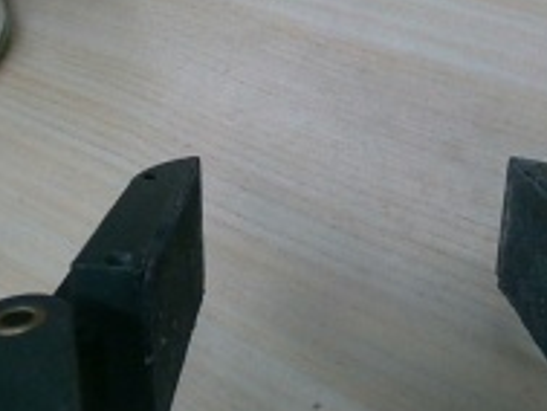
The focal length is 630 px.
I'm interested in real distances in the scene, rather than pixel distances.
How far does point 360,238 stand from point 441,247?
1.6cm

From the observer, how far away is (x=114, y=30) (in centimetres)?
16.8

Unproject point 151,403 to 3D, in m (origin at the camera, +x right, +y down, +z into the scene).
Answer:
(-0.013, 0.022, 0.072)

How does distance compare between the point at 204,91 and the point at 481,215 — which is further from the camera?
the point at 204,91

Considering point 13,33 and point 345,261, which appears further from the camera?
point 13,33

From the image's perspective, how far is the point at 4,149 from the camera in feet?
0.529

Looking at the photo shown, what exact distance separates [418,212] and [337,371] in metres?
0.035

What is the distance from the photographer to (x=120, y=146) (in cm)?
15.2

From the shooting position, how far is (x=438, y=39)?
0.462 feet

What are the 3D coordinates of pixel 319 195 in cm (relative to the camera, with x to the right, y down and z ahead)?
(1.0, -0.2, 13.3)

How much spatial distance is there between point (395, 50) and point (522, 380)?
0.248 feet

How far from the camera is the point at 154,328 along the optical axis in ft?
0.236

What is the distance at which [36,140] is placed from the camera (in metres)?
0.160

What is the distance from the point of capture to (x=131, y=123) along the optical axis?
0.154m

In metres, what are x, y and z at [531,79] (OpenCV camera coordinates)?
(0.055, -0.027, 0.131)

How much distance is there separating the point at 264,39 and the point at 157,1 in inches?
1.41

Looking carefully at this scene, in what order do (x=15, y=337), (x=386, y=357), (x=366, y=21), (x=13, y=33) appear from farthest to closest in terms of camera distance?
(x=13, y=33) → (x=366, y=21) → (x=386, y=357) → (x=15, y=337)

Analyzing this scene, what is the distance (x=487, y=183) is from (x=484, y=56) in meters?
0.031

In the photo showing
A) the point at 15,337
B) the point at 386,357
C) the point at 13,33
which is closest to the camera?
the point at 15,337

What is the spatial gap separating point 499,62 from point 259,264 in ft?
0.224

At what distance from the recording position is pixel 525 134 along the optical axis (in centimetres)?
12.7

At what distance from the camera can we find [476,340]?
0.114 m

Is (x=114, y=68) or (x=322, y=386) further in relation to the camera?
(x=114, y=68)
